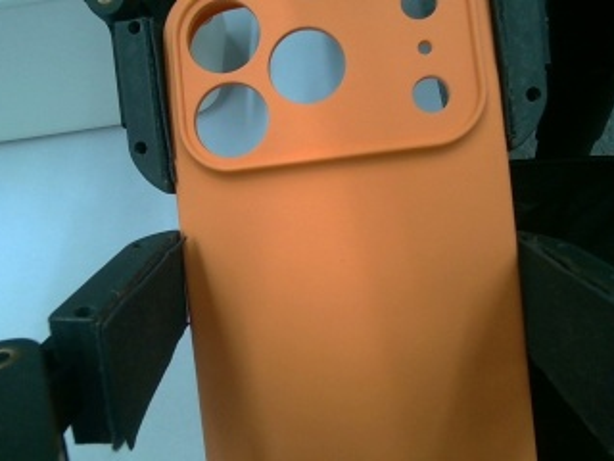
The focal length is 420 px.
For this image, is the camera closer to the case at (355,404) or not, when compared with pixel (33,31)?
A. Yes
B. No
A.
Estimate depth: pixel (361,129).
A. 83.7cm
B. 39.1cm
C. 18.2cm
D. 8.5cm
D.
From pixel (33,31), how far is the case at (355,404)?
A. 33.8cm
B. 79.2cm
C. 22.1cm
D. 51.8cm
C.
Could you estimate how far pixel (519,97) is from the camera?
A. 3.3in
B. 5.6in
A.
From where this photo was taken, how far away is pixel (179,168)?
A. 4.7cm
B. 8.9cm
B.
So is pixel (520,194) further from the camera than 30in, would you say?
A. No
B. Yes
A.
